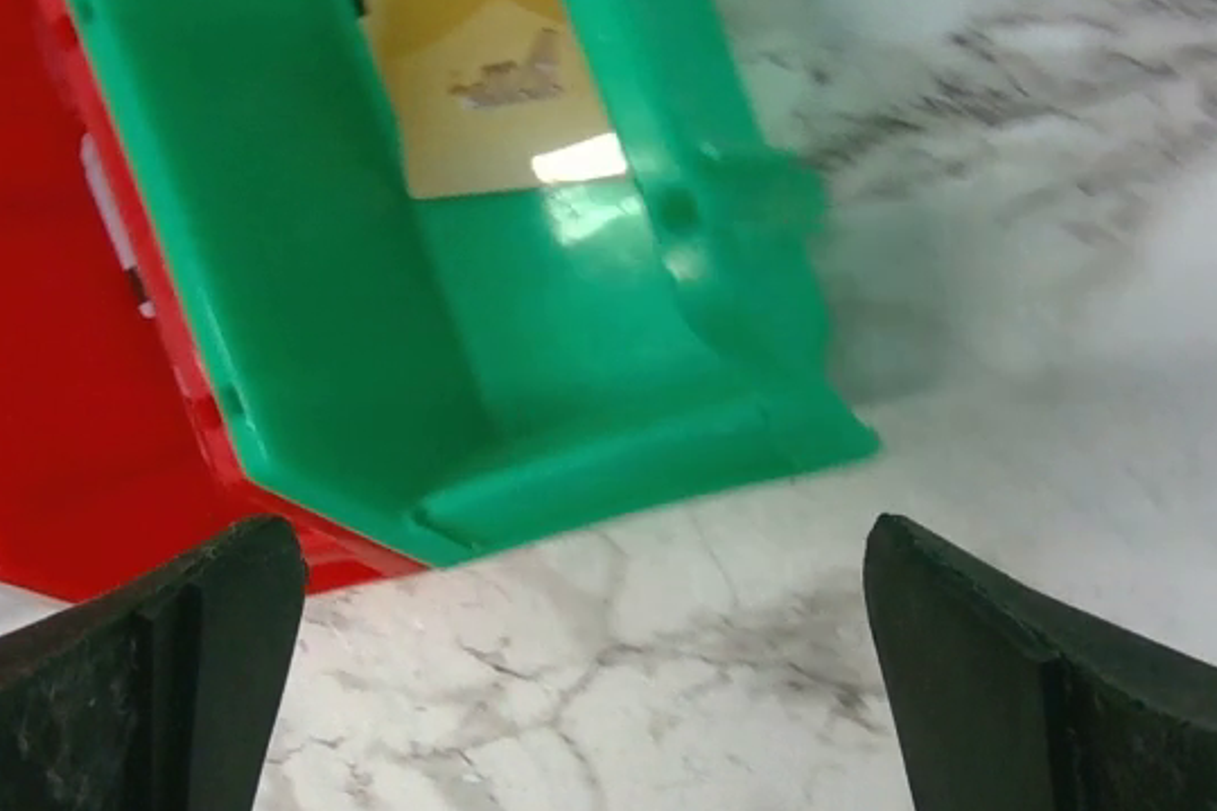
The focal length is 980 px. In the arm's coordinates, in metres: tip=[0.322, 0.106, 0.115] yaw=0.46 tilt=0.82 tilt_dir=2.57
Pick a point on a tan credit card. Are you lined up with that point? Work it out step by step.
Tan credit card: pixel (463, 14)
Going straight down, the gripper lands at: (729, 451)
Offset right in the image: about -0.085 m
Offset up in the image: about 0.098 m
Image right, in the arm's axes = (cos(yaw), sin(yaw)) = (cos(0.46), sin(0.46)) = (0.896, 0.444)
Image up, in the arm's axes = (-sin(yaw), cos(yaw)) = (-0.444, 0.896)
Move = offset right * image right + offset up * image up = -0.085 * (0.896, 0.444) + 0.098 * (-0.444, 0.896) = (-0.120, 0.050) m
New position = tip + move = (0.322, 0.106) + (-0.120, 0.050) = (0.202, 0.156) m
Length of the move = sqrt((-0.120)^2 + 0.050^2) = 0.130 m
Lined up (within 0.02 m)? 0.130 >= 0.02, so no
